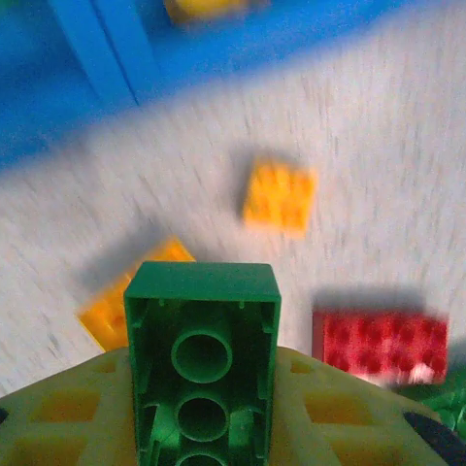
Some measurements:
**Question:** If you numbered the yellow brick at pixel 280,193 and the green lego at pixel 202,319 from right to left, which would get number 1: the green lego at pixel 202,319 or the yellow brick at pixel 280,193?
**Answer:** the yellow brick

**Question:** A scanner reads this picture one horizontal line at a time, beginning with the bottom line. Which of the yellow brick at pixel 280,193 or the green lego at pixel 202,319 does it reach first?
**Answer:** the green lego

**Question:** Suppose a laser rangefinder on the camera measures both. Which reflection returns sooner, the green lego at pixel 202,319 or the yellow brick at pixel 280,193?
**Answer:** the green lego

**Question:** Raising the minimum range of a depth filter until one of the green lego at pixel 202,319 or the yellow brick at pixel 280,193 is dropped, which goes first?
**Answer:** the green lego

